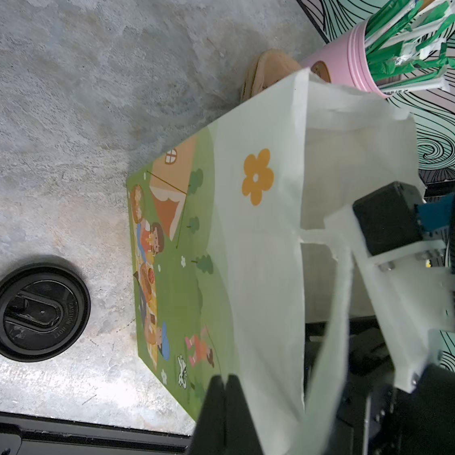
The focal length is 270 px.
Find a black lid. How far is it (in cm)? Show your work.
Pixel: (36, 310)
Opposite edges: (3, 279), (69, 346)
Apparent size = sqrt((69 - 3)^2 + (346 - 279)^2) = 94 px
Physical size ≈ 8.6 cm
Distance from the camera = focal length * physical size / apparent size = 270 * 8.6 / 94 = 24.7 cm
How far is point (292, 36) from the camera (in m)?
0.502
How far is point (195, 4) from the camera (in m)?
0.390
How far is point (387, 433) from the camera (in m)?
0.126
